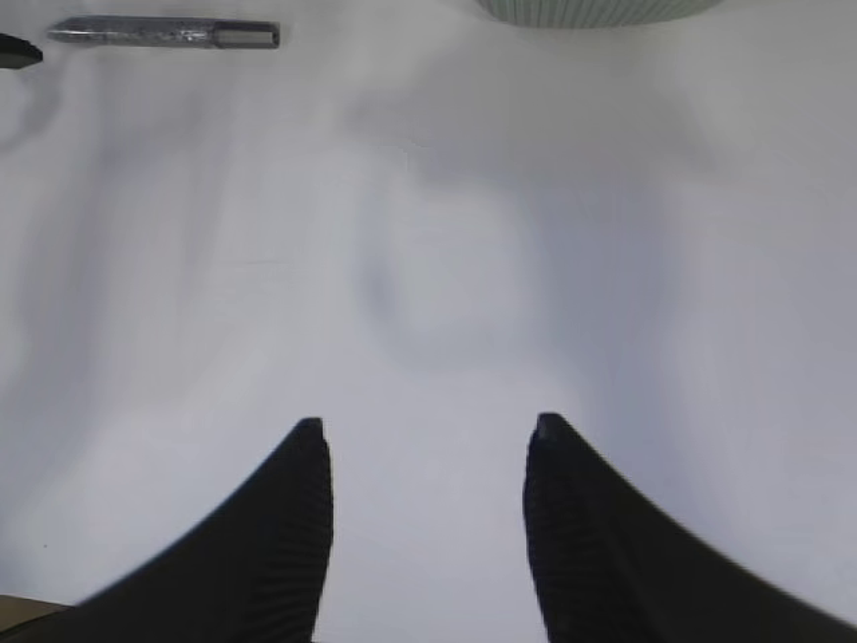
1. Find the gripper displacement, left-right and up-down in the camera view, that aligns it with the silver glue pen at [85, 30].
Left 18.0 centimetres, up 5.5 centimetres
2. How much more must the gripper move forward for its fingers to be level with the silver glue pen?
Approx. 29.5 centimetres
